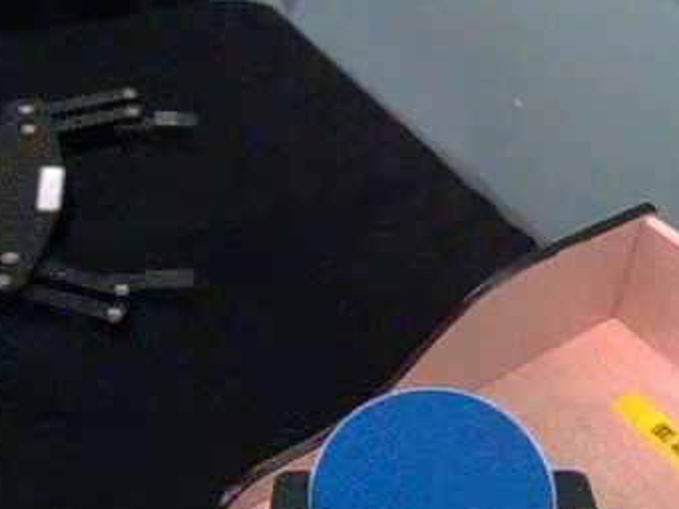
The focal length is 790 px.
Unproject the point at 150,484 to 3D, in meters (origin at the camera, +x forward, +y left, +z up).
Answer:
(0.365, 0.086, -0.105)

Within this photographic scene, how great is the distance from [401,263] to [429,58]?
16.8 centimetres

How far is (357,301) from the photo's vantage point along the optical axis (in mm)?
461

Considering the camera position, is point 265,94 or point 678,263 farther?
point 265,94

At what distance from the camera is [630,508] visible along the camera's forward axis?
0.845 ft

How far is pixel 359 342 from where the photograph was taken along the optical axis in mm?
435

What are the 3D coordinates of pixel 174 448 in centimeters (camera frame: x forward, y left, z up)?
(38.1, 7.8, -9.3)

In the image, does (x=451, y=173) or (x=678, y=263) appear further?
(x=451, y=173)

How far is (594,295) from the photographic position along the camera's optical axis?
1.013 feet

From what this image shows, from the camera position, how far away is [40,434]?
0.39m

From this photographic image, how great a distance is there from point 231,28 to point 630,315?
1.773 feet

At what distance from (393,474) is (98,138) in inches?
9.47

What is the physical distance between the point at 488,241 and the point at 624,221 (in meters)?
0.21

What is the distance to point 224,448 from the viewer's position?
0.38m

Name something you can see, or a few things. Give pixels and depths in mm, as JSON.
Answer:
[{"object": "blue lid", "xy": [433, 504], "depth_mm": 146}]

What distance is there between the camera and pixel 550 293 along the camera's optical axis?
289 mm

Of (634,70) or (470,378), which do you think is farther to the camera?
(634,70)

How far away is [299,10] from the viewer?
0.74m
